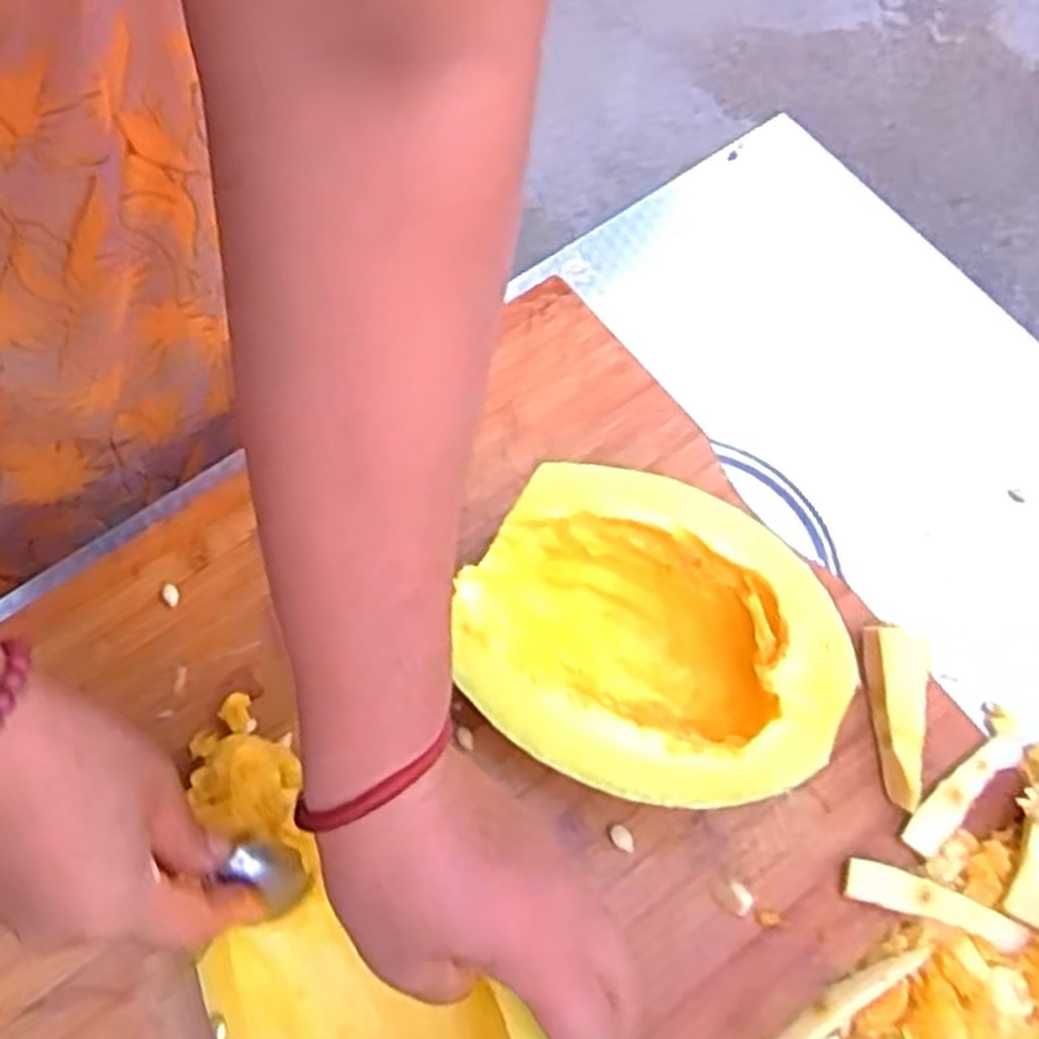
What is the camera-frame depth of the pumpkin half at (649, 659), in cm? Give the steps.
Edge pixels: (452, 646), (854, 646)
True size parallel to the image plane ≈ 18.7 cm
Size in pixels = 854 - 452 = 402 px
Focal length ≈ 990 px
Distance = focal length * true size / size in pixels = 990 * 18.7 / 402 = 46.1 cm
